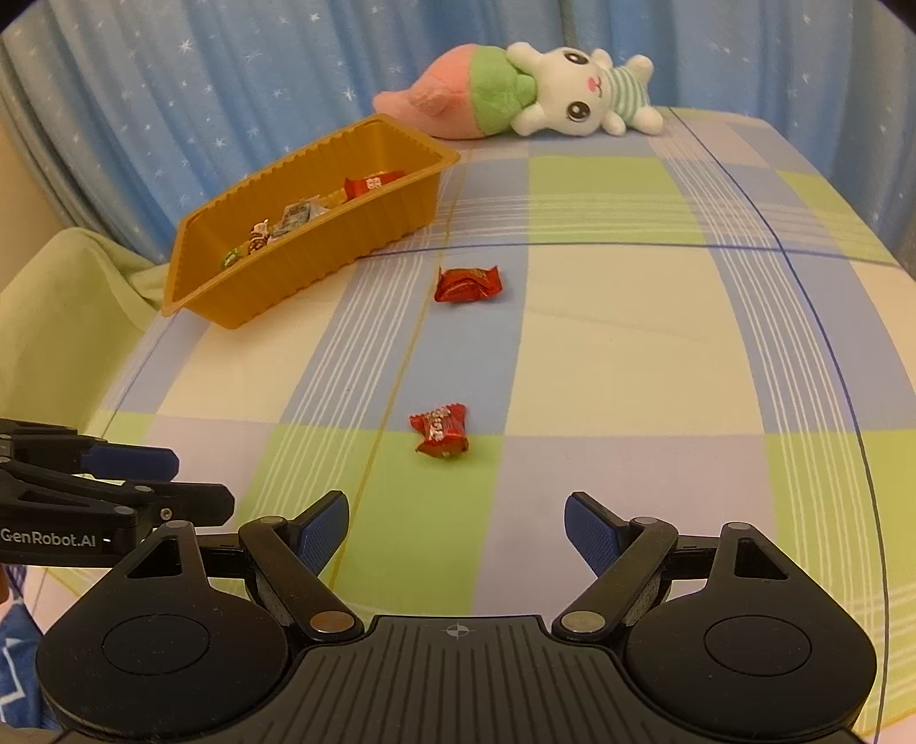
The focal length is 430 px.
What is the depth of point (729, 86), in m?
0.46
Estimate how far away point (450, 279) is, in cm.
29.0
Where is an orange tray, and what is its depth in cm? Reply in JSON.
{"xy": [230, 295], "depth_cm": 30.7}
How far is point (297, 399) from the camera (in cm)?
27.6
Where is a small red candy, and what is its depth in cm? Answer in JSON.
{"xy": [440, 427], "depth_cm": 21.5}
